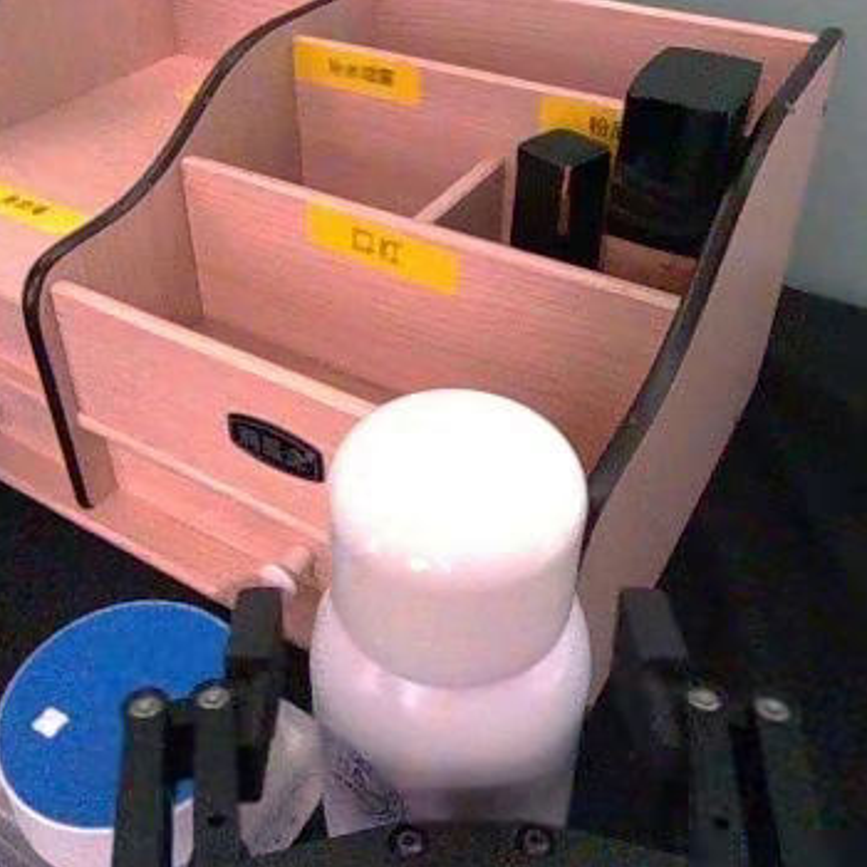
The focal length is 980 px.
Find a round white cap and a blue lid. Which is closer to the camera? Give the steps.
Round white cap: at (457, 494), depth ≈ 12.5 cm
Blue lid: at (55, 729), depth ≈ 19.8 cm
Compare the depths: 12.5 < 19.8
Answer: round white cap
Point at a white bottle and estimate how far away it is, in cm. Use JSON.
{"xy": [452, 667], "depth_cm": 12.8}
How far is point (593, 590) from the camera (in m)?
0.21
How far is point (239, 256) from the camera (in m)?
0.31
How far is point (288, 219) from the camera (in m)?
0.29
